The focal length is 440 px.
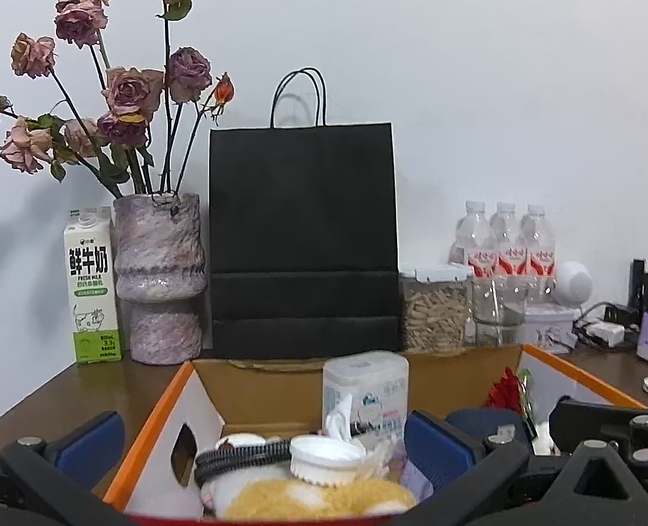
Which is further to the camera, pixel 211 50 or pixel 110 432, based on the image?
pixel 211 50

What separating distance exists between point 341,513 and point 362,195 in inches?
18.25

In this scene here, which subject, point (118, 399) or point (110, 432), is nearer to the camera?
point (110, 432)

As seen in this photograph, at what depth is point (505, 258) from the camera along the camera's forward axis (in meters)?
0.69

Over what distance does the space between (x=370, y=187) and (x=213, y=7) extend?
432mm

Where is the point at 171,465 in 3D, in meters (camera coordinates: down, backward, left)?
(0.124, -0.239, 0.092)

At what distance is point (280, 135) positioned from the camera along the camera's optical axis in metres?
0.59

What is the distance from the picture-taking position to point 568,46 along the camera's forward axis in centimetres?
72.3

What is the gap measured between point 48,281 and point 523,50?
98.5 cm

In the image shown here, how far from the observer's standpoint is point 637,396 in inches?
16.57

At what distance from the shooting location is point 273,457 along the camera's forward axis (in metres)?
0.24

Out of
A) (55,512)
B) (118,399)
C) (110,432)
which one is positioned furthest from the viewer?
(118,399)

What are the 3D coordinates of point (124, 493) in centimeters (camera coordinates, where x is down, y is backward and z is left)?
(10.6, -16.8, 9.1)

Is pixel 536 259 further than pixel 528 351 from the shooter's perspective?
Yes

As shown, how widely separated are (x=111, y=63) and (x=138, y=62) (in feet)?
0.17

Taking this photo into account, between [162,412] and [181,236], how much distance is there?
1.175ft

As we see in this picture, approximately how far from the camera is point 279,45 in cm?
67.9

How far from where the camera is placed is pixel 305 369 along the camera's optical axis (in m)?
0.39

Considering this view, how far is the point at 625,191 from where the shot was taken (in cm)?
75.6

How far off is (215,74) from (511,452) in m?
0.72

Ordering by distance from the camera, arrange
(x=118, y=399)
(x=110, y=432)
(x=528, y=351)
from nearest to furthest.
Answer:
(x=110, y=432) → (x=528, y=351) → (x=118, y=399)

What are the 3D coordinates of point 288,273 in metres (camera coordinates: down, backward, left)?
(0.013, -0.598, 0.048)

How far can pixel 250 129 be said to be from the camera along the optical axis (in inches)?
23.37
